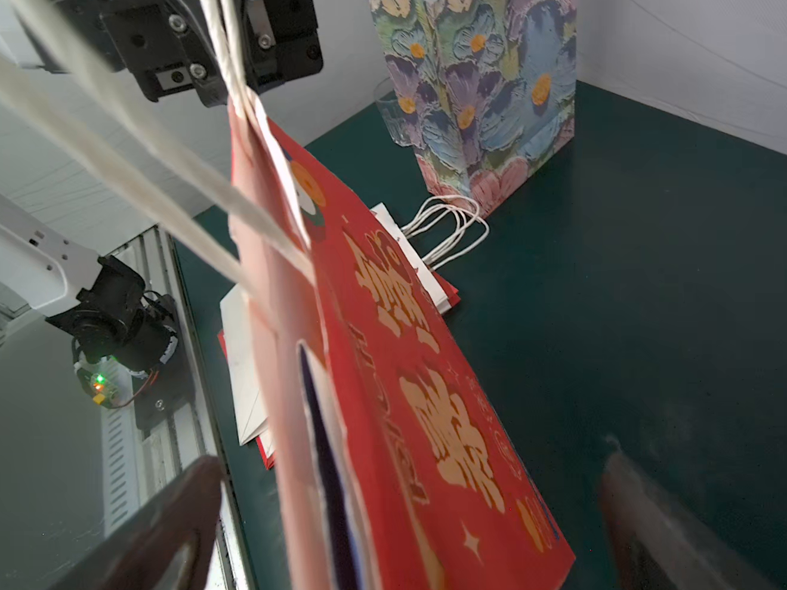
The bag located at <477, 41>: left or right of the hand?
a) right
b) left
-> a
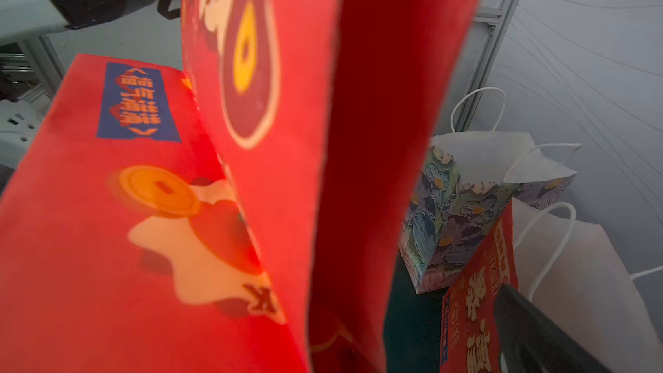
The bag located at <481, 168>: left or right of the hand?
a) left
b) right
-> b
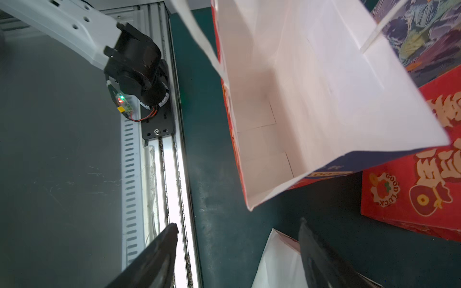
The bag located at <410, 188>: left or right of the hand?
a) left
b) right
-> b
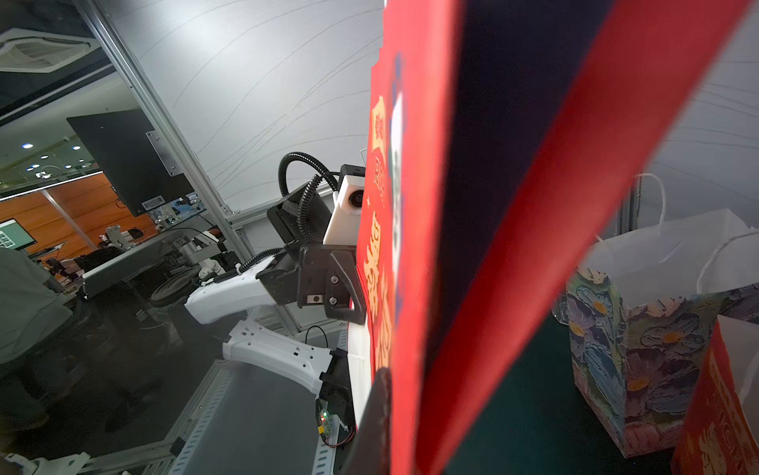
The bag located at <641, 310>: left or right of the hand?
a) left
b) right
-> b
